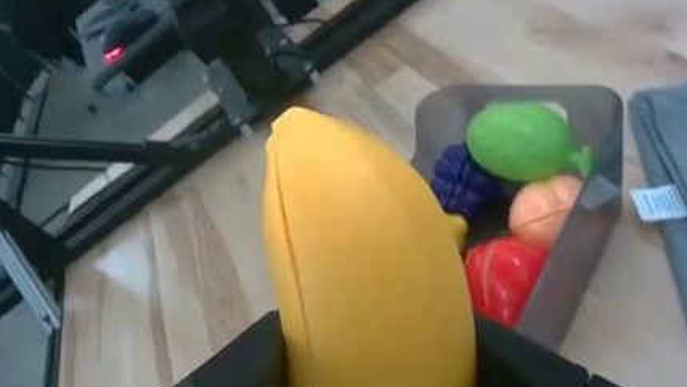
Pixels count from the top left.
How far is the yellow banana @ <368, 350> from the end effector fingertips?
2.8 cm.

